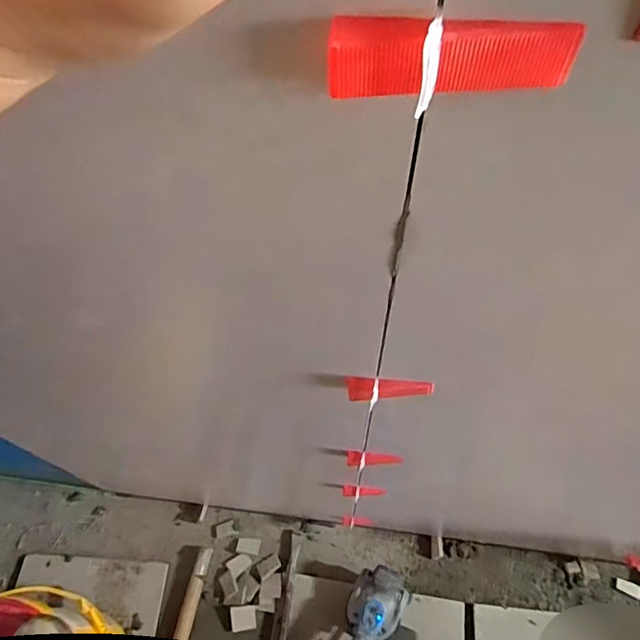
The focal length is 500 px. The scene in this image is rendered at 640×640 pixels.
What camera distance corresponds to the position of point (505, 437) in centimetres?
114.2

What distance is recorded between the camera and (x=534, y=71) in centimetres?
17.4

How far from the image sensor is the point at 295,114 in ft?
0.69

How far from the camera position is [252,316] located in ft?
3.92

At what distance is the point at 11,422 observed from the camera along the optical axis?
1036mm

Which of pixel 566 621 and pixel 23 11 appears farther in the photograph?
pixel 566 621

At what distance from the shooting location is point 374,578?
3.374ft

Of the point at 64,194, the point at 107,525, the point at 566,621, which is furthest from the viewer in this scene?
the point at 107,525

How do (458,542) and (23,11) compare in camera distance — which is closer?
(23,11)

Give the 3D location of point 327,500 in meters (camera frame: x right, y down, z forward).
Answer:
(0.018, 0.421, 1.169)

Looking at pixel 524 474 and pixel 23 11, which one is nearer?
pixel 23 11

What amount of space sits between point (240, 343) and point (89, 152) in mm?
522

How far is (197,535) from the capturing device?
115.9 cm

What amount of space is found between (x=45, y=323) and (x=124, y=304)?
6.48 inches

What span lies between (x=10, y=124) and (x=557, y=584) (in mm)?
1399

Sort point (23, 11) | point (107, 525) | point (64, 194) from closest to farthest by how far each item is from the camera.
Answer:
point (23, 11), point (64, 194), point (107, 525)

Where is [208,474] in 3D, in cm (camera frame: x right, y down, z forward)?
(-26.5, 36.6, 119.5)

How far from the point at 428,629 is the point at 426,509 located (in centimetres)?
23.4

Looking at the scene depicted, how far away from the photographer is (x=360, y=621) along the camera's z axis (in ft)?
3.25

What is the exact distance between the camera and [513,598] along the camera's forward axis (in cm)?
110.2

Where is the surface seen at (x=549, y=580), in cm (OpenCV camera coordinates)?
(50.4, 57.3, 110.5)

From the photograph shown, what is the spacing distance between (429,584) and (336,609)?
0.701ft

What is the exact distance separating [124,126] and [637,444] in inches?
45.29
